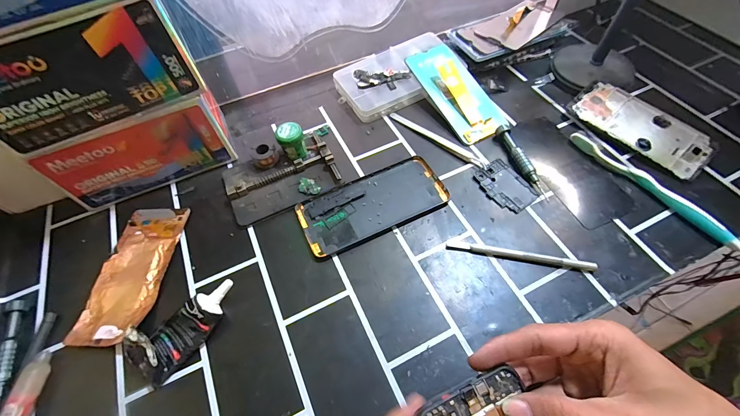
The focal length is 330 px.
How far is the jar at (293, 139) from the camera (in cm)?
39.0
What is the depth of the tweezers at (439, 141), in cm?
41.2
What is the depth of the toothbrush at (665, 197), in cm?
35.4
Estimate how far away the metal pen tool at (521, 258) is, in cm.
32.5
